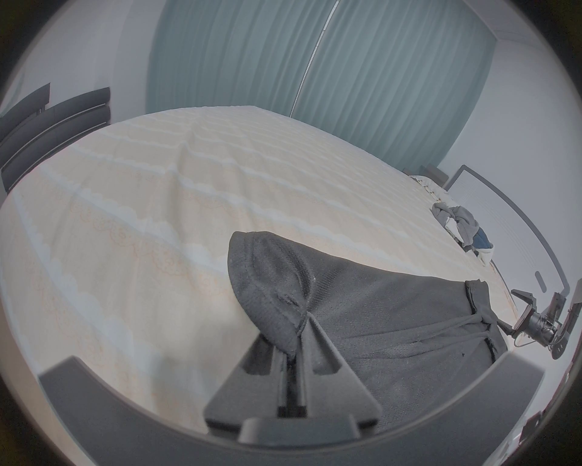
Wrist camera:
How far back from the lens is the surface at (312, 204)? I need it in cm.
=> 20.7 centimetres
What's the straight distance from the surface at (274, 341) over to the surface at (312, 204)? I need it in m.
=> 0.172 metres
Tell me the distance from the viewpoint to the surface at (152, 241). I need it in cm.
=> 9.5 centimetres
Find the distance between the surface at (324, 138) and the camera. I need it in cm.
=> 70.8 centimetres
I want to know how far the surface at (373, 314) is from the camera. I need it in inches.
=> 4.5 inches
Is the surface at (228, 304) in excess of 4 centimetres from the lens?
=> Yes
